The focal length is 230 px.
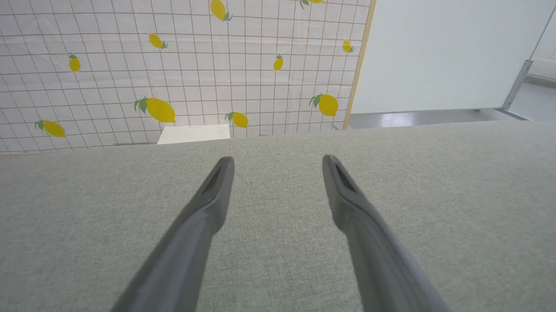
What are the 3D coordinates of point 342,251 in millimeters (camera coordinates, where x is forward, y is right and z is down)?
(164, 45, 68)

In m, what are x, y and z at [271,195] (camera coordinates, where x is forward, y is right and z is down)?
(0.210, -0.007, 0.035)

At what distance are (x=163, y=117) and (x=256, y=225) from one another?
69.0 centimetres

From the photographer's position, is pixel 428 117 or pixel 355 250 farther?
pixel 428 117

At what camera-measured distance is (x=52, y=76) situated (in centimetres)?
59.3

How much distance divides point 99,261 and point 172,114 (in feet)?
2.19

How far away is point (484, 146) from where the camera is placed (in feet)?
1.05

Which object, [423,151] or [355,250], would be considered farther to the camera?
[423,151]

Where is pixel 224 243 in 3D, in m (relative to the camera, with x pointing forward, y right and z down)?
(0.165, -0.039, 0.063)

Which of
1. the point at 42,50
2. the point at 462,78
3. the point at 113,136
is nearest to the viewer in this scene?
the point at 42,50

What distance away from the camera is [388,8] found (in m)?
0.87

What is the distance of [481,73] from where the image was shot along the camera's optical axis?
45.40 inches

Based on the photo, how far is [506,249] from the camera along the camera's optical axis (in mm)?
172

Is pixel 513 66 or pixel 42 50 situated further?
pixel 513 66

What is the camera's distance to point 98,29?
1.840ft

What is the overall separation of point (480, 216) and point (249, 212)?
202 mm

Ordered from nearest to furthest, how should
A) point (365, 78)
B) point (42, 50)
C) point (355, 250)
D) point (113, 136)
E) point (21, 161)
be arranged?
point (355, 250) → point (21, 161) → point (42, 50) → point (113, 136) → point (365, 78)

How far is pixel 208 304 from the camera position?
13.0 centimetres

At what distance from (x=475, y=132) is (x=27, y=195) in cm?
57.9

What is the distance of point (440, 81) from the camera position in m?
1.12

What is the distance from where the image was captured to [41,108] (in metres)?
0.63

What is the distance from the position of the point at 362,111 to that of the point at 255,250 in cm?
108.4

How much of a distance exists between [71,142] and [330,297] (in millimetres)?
925
